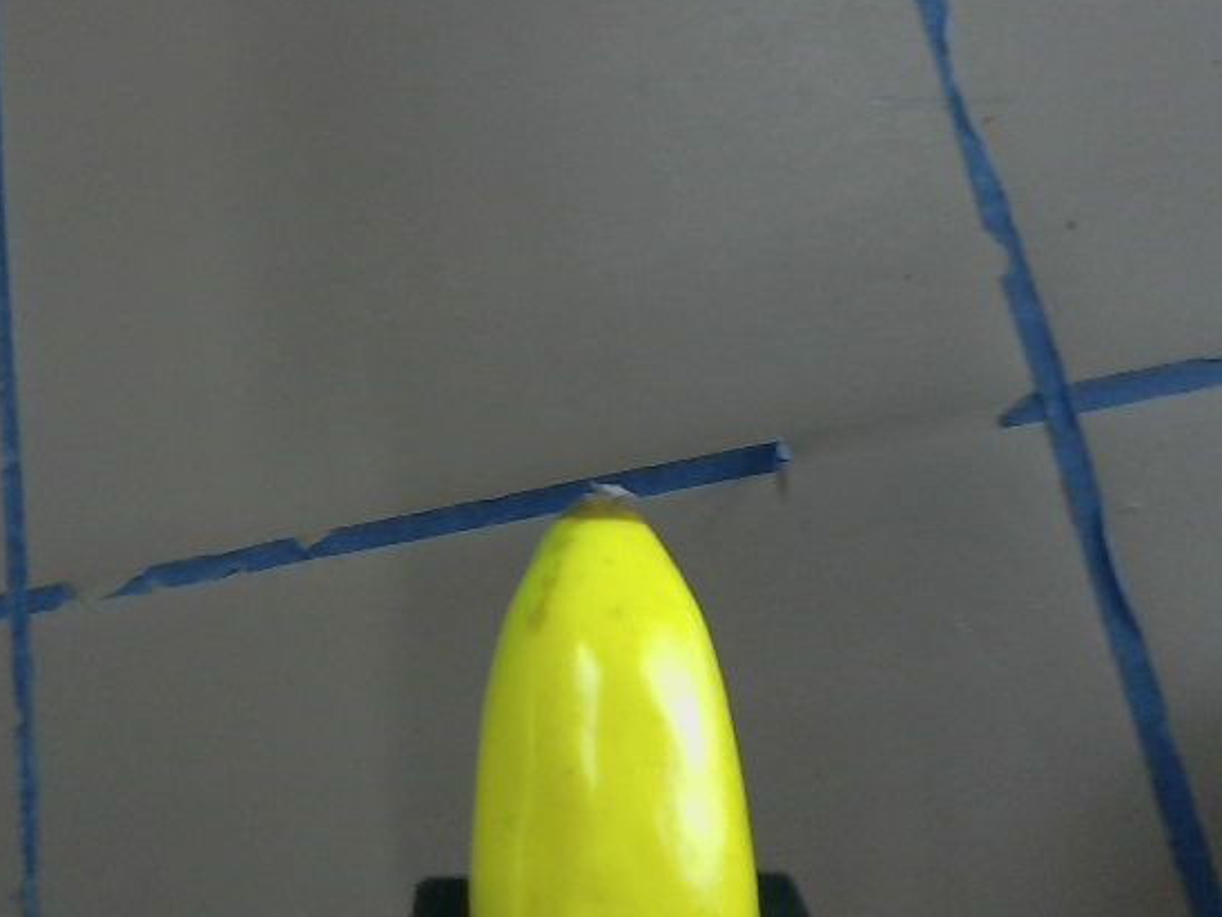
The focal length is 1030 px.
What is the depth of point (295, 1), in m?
0.45
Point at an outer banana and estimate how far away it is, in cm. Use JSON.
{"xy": [609, 811], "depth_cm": 13.9}
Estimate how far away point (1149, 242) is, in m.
0.33
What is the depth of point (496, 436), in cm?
38.7
